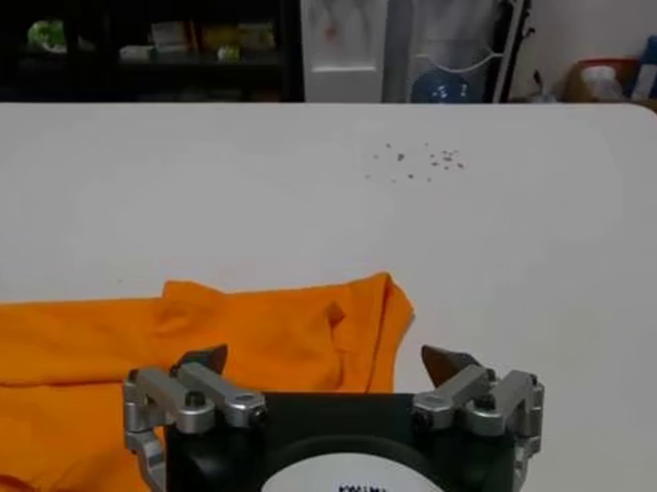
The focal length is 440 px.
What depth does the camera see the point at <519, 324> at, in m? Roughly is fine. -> Around 0.35 metres.
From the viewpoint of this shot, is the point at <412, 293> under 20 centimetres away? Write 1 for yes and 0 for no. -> 0
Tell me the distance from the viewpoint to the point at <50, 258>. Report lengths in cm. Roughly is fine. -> Around 42 centimetres.
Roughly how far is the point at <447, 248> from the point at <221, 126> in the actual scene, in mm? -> Around 364 millimetres.
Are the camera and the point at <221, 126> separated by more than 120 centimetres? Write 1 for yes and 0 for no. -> 0
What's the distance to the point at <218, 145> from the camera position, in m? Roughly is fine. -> Around 0.57 metres.
